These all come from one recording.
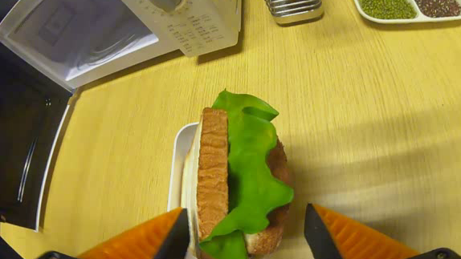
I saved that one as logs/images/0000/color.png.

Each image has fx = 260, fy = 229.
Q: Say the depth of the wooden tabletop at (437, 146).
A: Approximately 18.0 cm.
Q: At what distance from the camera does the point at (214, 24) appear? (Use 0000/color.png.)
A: Approximately 28.3 cm.
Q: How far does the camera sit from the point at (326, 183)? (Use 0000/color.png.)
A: Approximately 22.0 cm.
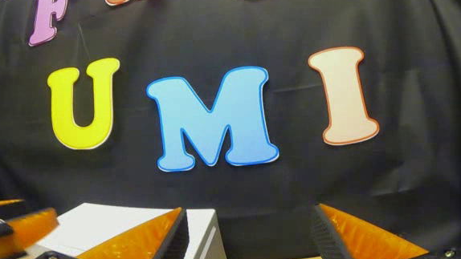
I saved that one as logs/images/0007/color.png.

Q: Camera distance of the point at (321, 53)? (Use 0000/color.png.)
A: Approximately 27.4 cm.
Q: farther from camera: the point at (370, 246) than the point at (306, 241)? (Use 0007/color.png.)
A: Nope.
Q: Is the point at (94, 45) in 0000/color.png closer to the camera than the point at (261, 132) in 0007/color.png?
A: Yep.
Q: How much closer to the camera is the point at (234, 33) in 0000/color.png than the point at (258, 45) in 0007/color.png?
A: 37.8 cm.
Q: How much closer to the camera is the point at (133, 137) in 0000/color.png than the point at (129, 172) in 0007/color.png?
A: 38.3 cm.
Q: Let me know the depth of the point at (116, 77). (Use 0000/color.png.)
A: Approximately 45.7 cm.
